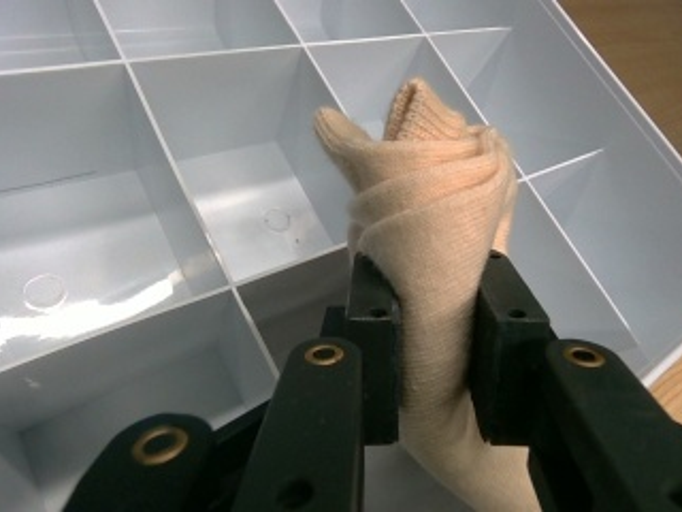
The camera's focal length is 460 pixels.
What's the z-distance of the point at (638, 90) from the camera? Approximately 352 millimetres.
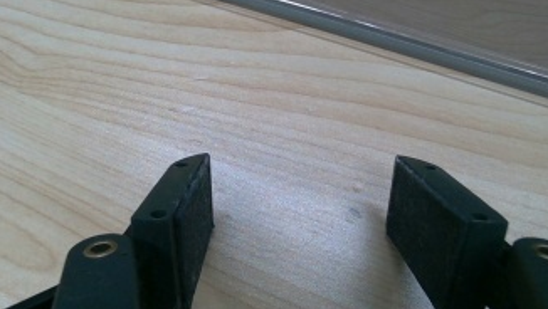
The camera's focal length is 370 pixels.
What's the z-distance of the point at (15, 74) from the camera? Approximately 137 millimetres.
